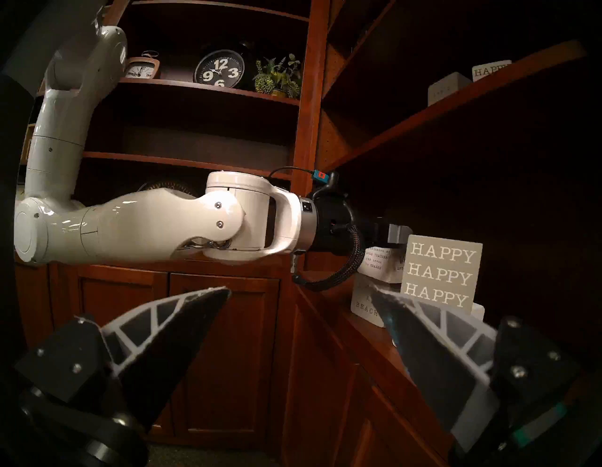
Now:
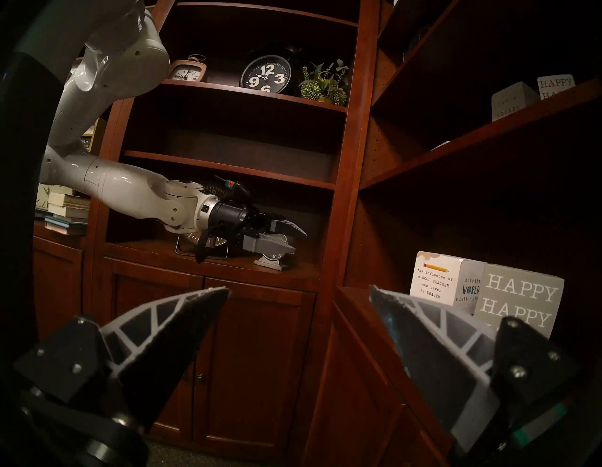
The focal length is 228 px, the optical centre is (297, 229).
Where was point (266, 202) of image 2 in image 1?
hidden
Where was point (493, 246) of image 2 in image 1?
[436, 223]
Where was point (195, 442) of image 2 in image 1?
[177, 437]
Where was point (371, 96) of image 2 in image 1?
[321, 89]
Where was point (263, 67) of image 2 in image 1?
[216, 61]
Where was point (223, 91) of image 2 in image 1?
[179, 88]
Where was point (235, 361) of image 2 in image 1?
[207, 352]
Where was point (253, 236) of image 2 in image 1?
moved
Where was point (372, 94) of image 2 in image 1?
[322, 87]
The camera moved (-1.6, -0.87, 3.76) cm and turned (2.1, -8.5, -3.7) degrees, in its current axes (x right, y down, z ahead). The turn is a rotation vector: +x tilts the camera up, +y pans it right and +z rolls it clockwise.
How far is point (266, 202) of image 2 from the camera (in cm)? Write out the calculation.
In image 1: hidden, so can't triangulate
Depth ≈ 92.5 cm
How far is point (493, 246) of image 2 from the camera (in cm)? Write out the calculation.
In image 1: (436, 223)
Lens distortion: too large to triangulate
Depth ≈ 46.8 cm
